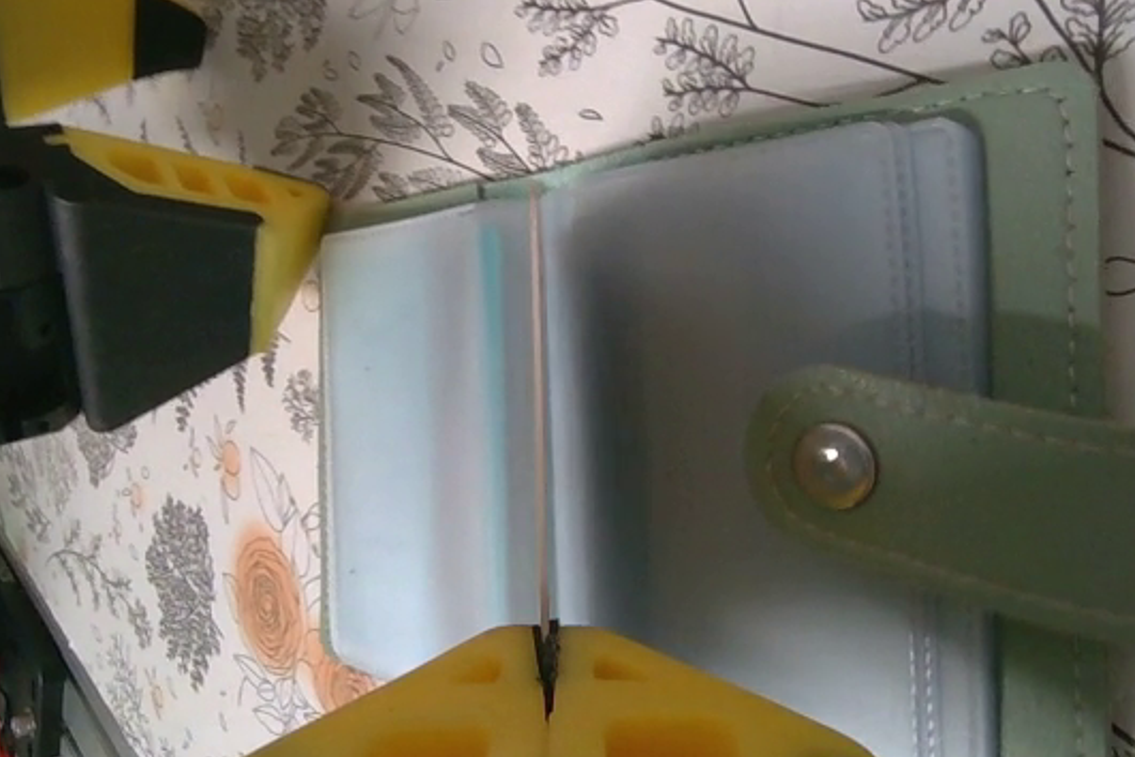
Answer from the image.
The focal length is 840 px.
**From the camera's view, can you rule out the grey-green strap near (1012,492) being to the left of the round metal snap near (834,465)?**
yes

**If the camera were level and pointing due north, would the round metal snap near (834,465) be toward the west or east?**
east

**If the robot grabbed at the view's centre and missed the grey-green strap near (1012,492), which way should the next attempt move, left or right?**
right

